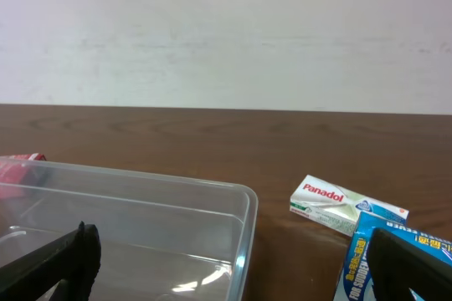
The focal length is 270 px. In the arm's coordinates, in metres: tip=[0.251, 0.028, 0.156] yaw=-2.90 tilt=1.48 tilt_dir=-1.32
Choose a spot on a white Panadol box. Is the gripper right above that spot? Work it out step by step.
White Panadol box: at (327, 203)
Where the gripper would land: below the image
Offset right in the image ≈ 0.099 m
Offset up in the image ≈ 0.177 m
Image right, in the arm's axes = (cos(yaw), sin(yaw)) = (cos(-2.90), sin(-2.90)) = (-0.971, -0.239)
Image up, in the arm's axes = (-sin(yaw), cos(yaw)) = (0.239, -0.971)
Move = offset right * image right + offset up * image up = 0.099 * (-0.971, -0.239) + 0.177 * (0.239, -0.971) = (-0.054, -0.196) m
Target = tip + move = (0.251, 0.028) + (-0.054, -0.196) = (0.197, -0.168) m
Length of the move = sqrt((-0.054)^2 + (-0.196)^2) = 0.203 m
Lined up (within 0.02 m)? 0.203 >= 0.02, so no
